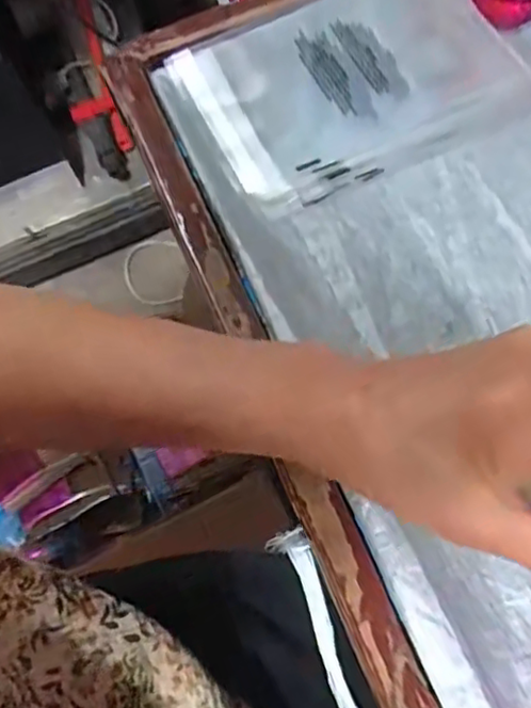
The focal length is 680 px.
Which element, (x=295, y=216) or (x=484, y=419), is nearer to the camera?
(x=484, y=419)

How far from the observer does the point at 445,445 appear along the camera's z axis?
8.76 inches

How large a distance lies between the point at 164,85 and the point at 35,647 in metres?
0.34

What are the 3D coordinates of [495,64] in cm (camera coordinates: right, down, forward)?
(14.3, -18.0, 42.1)

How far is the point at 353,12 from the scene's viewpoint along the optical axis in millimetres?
452

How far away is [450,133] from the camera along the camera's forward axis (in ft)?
1.33

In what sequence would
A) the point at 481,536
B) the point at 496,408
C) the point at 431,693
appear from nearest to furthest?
the point at 496,408
the point at 481,536
the point at 431,693

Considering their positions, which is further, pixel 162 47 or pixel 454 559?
pixel 162 47

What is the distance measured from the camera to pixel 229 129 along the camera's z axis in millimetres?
421

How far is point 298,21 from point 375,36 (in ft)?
0.17

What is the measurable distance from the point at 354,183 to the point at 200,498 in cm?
58.6

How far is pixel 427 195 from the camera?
38.9 cm

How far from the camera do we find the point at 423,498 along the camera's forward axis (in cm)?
23.9

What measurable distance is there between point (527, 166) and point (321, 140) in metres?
0.12

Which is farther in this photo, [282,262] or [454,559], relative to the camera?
[282,262]

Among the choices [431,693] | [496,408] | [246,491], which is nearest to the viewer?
[496,408]

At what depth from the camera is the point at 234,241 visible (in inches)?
14.80

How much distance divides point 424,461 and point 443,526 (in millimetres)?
29

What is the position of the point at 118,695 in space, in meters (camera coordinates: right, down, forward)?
(-0.070, 0.163, 0.322)

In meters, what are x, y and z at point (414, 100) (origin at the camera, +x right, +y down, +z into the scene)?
(0.092, -0.156, 0.419)

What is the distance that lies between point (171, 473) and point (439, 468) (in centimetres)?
69.6

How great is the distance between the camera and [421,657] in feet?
0.90

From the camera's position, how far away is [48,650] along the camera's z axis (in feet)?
0.97
